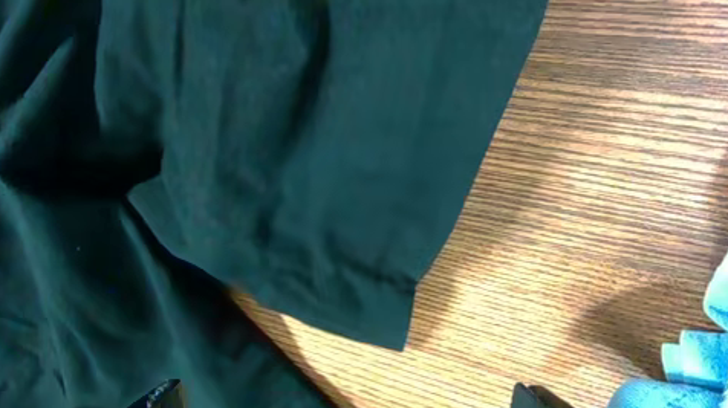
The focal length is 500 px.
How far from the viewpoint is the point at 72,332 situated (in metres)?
0.228

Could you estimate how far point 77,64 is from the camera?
217 mm

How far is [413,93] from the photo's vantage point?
0.523 ft

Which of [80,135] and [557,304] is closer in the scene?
[557,304]

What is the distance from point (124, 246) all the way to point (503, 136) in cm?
17.3

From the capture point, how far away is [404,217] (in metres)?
0.173

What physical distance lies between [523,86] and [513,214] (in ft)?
0.131

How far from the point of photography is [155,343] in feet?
0.752

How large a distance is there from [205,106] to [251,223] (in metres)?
0.048

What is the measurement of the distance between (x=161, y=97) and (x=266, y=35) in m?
0.058

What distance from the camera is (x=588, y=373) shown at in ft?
0.526

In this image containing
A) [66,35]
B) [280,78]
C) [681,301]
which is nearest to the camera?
[681,301]

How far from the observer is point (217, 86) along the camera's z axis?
0.605ft

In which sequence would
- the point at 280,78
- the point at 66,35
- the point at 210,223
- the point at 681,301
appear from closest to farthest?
the point at 681,301, the point at 280,78, the point at 210,223, the point at 66,35

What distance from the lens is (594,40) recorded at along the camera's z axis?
141 mm

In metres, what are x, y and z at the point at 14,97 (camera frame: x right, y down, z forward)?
(-0.166, -0.051, 0.234)

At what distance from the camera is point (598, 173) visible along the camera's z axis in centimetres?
14.7

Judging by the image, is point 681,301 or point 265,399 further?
point 265,399

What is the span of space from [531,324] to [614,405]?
0.034 metres

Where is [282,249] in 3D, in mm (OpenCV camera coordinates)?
(-32, 18, 192)

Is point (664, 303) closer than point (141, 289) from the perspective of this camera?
Yes

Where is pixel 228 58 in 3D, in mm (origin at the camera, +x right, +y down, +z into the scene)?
(-49, -52, 181)
